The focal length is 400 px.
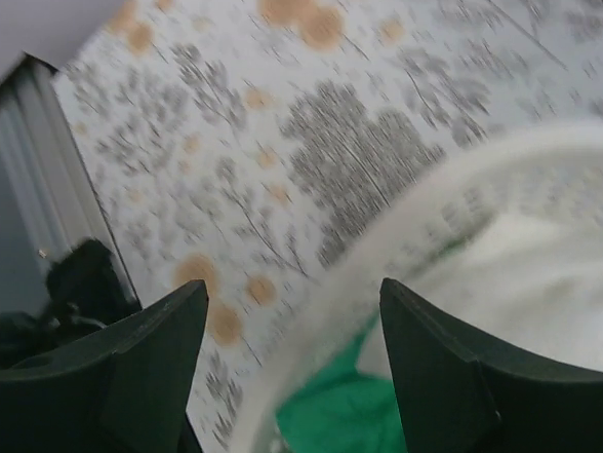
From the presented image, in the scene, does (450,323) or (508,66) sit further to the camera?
(508,66)

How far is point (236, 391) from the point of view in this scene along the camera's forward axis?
27.8 cm

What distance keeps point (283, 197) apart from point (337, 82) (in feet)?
0.280

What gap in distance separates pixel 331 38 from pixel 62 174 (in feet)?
0.911

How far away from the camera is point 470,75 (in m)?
0.240

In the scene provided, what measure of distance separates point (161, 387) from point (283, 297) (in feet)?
0.561

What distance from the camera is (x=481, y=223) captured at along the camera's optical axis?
8.96 inches

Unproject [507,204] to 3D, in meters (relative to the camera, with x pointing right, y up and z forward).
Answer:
(0.112, 0.012, 0.221)

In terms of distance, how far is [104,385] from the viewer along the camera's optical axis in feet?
0.231

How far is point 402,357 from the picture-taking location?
0.119 meters

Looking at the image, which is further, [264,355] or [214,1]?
[214,1]

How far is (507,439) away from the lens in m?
0.060

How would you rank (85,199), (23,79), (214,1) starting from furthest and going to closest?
(23,79)
(85,199)
(214,1)

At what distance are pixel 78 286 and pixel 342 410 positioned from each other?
9.69 inches

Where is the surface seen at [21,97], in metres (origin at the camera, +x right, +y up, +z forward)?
(-0.292, 0.135, 0.415)

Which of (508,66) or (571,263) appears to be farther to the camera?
(508,66)

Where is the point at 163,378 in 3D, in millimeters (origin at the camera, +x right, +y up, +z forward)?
(-35, -39, 101)

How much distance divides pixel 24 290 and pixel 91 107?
18.8 cm

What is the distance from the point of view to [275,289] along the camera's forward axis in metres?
0.272

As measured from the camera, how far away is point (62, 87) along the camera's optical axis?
0.388m

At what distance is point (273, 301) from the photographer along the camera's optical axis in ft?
0.890

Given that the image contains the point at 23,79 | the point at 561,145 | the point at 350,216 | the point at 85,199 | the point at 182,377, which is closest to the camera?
the point at 182,377

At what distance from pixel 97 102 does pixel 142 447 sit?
0.355m
